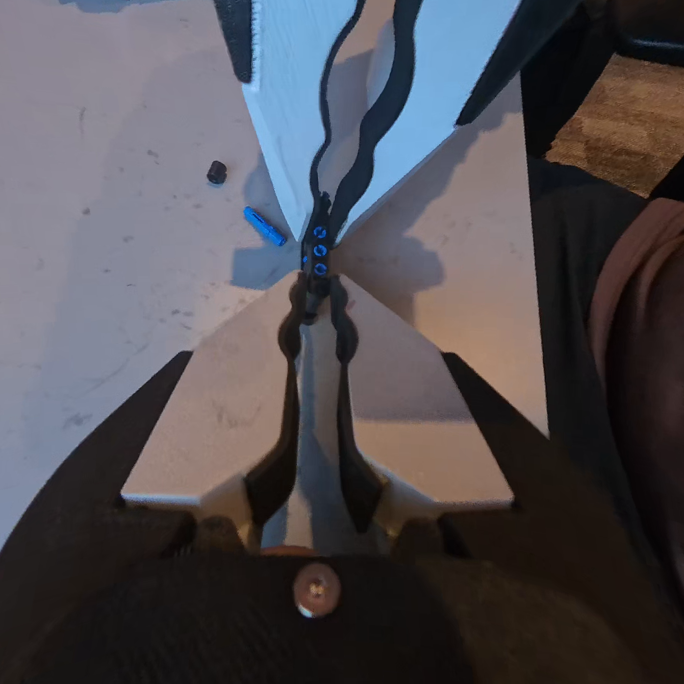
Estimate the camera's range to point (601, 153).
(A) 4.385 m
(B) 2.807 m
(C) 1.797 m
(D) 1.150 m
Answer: (D) 1.150 m
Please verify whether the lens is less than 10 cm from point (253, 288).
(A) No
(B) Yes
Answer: (A) No
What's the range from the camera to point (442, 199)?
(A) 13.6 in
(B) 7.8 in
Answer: (B) 7.8 in
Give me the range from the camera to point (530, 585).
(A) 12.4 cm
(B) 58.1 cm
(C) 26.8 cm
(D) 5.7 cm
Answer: (D) 5.7 cm
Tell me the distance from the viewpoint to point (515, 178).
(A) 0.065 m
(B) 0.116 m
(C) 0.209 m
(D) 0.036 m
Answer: (C) 0.209 m
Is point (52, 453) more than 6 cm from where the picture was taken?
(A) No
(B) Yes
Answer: (B) Yes
